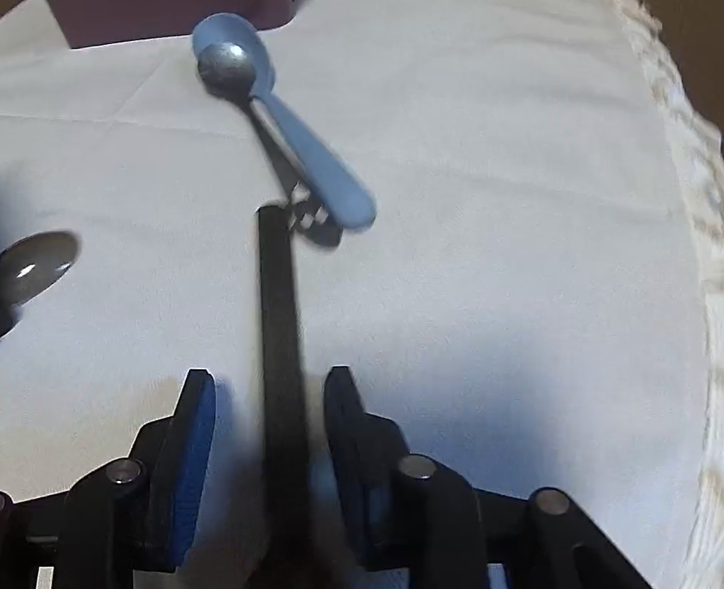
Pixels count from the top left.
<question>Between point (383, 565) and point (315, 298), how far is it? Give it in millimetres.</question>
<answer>89 millimetres</answer>
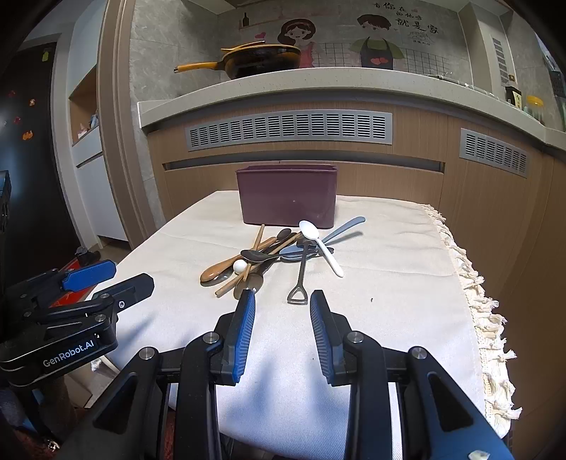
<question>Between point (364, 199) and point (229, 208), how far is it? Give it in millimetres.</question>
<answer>334 millimetres</answer>
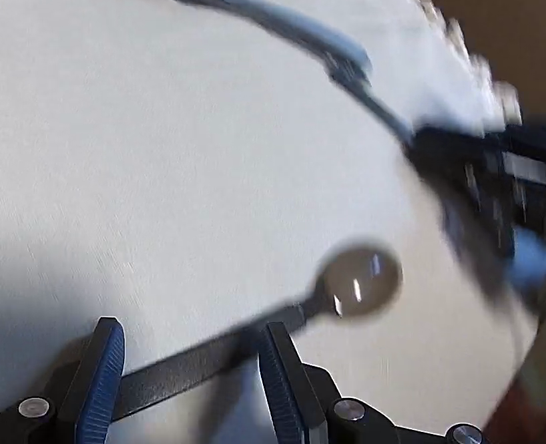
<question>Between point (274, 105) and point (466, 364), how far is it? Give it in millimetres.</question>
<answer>162 millimetres</answer>
